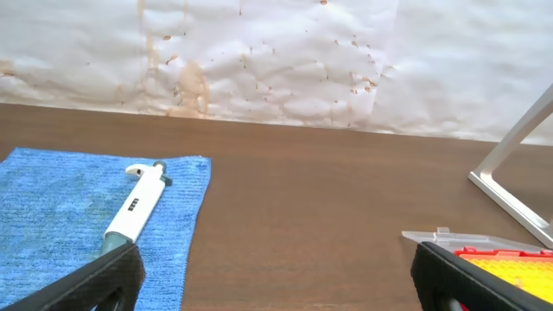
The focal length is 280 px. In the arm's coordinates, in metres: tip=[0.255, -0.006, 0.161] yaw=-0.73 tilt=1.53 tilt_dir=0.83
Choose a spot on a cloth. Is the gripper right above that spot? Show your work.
Cloth: pixel (52, 217)
Going straight down, the gripper lands: below the image
Gap right in the image ≈ -0.243 m
Gap up in the image ≈ 0.162 m
Image right, in the arm's axes = (cos(yaw), sin(yaw)) = (cos(-0.73), sin(-0.73)) = (0.745, -0.667)
Image up, in the arm's axes = (-sin(yaw), cos(yaw)) = (0.667, 0.745)
Move = gap right × image right + gap up × image up = -0.243 × (0.745, -0.667) + 0.162 × (0.667, 0.745) = (-0.073, 0.283) m
New position = tip + move = (0.255, -0.006) + (-0.073, 0.283) = (0.182, 0.277) m
Length of the move = √((-0.073)² + 0.283²) = 0.292 m
Lined up (within 0.02 m)? 0.292 ≥ 0.02, so no
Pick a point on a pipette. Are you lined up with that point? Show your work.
Pipette: pixel (136, 207)
Going straight down, the gripper lands: below the image
Gap right in the image ≈ -0.147 m
Gap up in the image ≈ 0.173 m
Image right, in the arm's axes = (cos(yaw), sin(yaw)) = (cos(-0.73), sin(-0.73)) = (0.745, -0.667)
Image up, in the arm's axes = (-sin(yaw), cos(yaw)) = (0.667, 0.745)
Move = gap right × image right + gap up × image up = -0.147 × (0.745, -0.667) + 0.173 × (0.667, 0.745) = (0.006, 0.227) m
New position = tip + move = (0.255, -0.006) + (0.006, 0.227) = (0.261, 0.221) m
Length of the move = √(0.006² + 0.227²) = 0.227 m
Lined up (within 0.02 m)? 0.227 ≥ 0.02, so no
